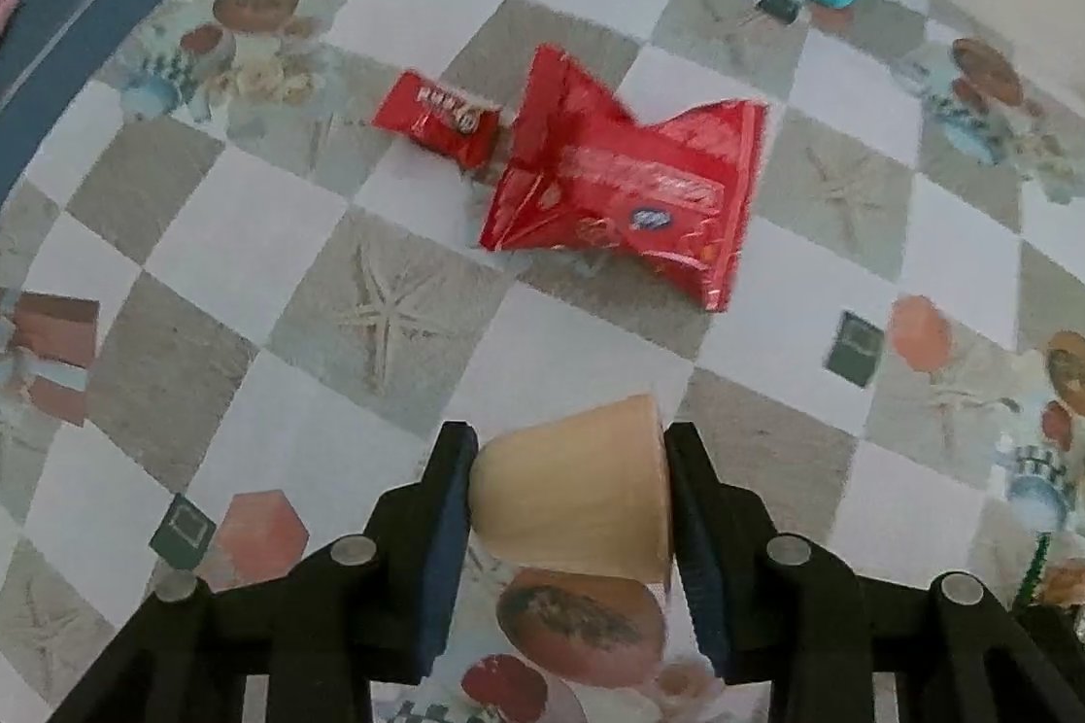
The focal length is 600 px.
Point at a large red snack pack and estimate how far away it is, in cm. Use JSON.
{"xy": [625, 184], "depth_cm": 16.8}
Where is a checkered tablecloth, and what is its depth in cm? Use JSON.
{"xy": [332, 222], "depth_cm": 19.9}
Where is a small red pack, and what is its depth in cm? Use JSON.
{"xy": [436, 118], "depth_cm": 19.8}
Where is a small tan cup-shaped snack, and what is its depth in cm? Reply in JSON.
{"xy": [574, 506], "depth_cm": 9.6}
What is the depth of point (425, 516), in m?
0.08
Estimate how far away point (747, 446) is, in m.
0.18
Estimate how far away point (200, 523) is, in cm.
15.8
